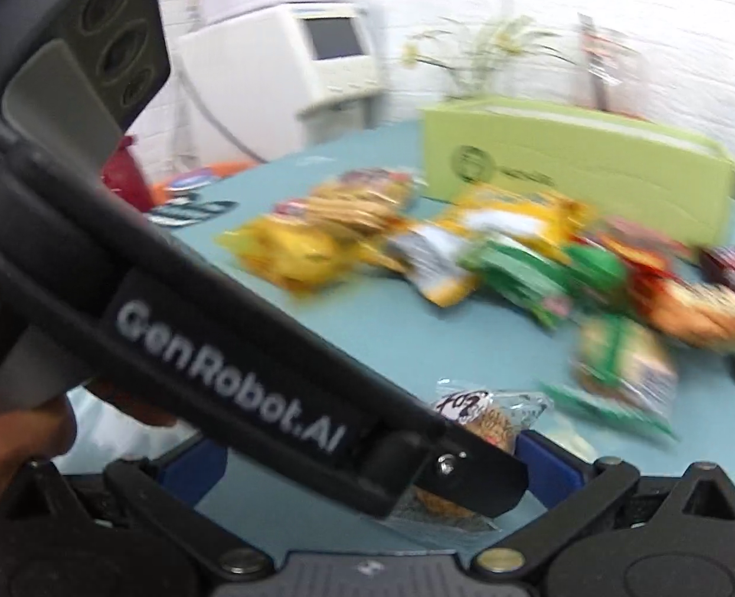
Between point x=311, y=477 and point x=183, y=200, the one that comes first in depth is point x=311, y=477.
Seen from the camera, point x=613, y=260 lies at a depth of 8.3 inches.
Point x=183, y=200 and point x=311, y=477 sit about 20.4 inches from each other.
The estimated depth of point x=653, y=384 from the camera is 6.3 inches.
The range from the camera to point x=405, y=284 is 11.0 inches.
